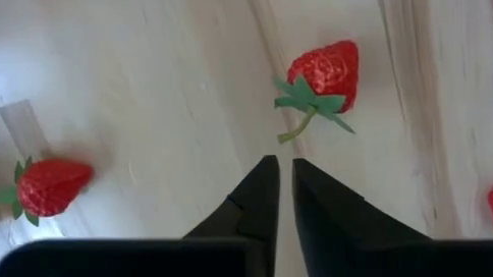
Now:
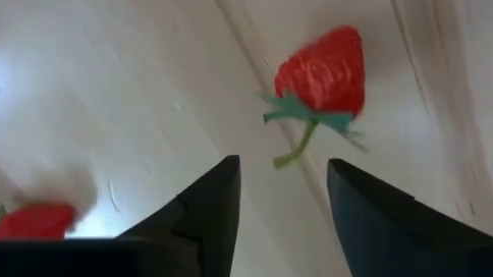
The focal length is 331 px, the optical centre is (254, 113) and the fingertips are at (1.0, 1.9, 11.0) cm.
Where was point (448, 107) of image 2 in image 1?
[421, 119]
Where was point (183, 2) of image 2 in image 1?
[226, 4]
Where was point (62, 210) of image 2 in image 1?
[82, 167]
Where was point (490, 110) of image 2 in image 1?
[454, 128]
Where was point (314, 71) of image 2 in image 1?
[320, 65]
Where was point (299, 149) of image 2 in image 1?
[297, 130]
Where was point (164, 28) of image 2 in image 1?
[207, 22]
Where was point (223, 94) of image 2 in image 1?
[242, 79]
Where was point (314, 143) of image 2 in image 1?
[310, 128]
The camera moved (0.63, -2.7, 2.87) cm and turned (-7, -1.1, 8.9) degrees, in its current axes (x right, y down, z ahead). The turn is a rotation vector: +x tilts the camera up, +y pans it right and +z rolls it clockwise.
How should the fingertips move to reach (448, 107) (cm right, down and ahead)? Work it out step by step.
Match in image 1: (421, 119)
Lens distortion: small
Corrected for the turn = (421, 119) rotated by (7, 1.1, -8.9) degrees = (426, 51)
Parallax in y = 51 - 107 = -56 px
Pixels from centre = 51 - 113 = -62 px
Depth = (focal length × move down - pixels from centre × move ahead) / parallax = (331 × (-2.7) - (-62) × 2.87) / (-56) = (-893.7 - (-177.94)) / (-56) = -715.76 / (-56) = 12.8 cm
Right of the camera = (x - centre x) × depth / focal length = (448 - 254) × 12.8 / 331 = 7.5 cm
Down from the camera = (y - centre y) × depth / focal length = (107 - 113) × 12.8 / 331 = -0.2 cm
Offset = (right, down, depth) - fingertips = (7.5, -0.2, 12.8) - (1.0, 1.9, 11.0) = (6.5, -2.1, 1.8) cm
Between the fingers? no
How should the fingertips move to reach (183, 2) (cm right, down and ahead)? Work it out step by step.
Match in image 1: (226, 4)
Lens distortion: small
Corrected for the turn = (226, 4) rotated by (7, 1.1, -8.9) degrees = (211, -37)
Parallax in y = -37 - 2 = -39 px
Pixels from centre = -37 - 113 = -150 px
Depth = (focal length × move down - pixels from centre × move ahead) / parallax = (331 × (-2.7) - (-150) × 2.87) / (-39) = (-893.7 - (-430.5)) / (-39) = -463.2 / (-39) = 11.9 cm
Right of the camera = (x - centre x) × depth / focal length = (183 - 254) × 11.9 / 331 = -2.6 cm
Down from the camera = (y - centre y) × depth / focal length = (2 - 113) × 11.9 / 331 = -4.0 cm
Offset = (right, down, depth) - fingertips = (-2.6, -4.0, 11.9) - (1.0, 1.9, 11.0) = (-3.6, -5.9, 0.9) cm
Between the fingers? no
